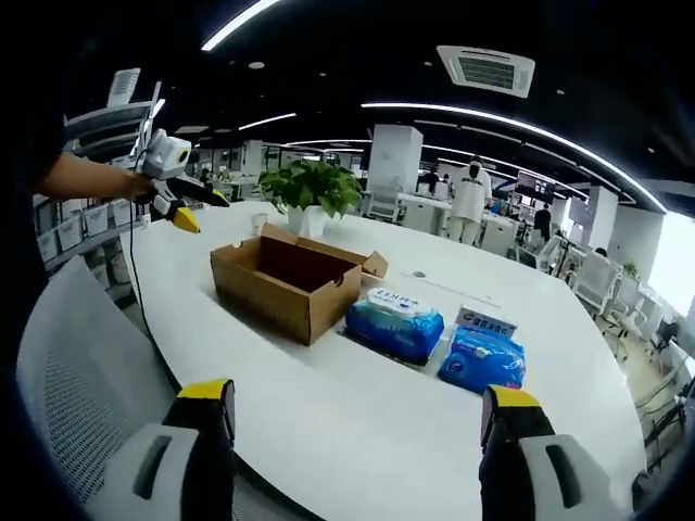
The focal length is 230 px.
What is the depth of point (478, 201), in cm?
237.8
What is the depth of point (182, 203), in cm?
25.2
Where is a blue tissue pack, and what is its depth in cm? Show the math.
Pixel: (394, 325)
Edges: (350, 308), (437, 340)
Apparent span = √((437 - 350)² + (340 - 308)²) = 93 px
Physical span ≈ 14.8 cm
Distance from the camera = focal length × physical span / apparent span = 230 × 14.8 / 93 = 36.6 cm
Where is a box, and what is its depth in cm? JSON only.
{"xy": [483, 317], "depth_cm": 36.3}
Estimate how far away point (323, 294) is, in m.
0.33
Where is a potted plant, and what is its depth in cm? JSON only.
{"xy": [310, 190], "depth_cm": 70.7}
